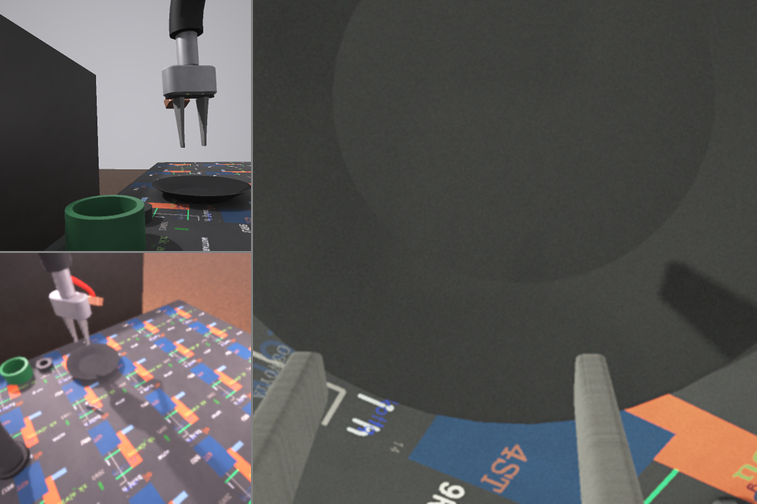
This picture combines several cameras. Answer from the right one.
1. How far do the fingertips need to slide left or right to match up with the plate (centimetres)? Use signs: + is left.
-1.1
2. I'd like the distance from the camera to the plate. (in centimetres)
20.9
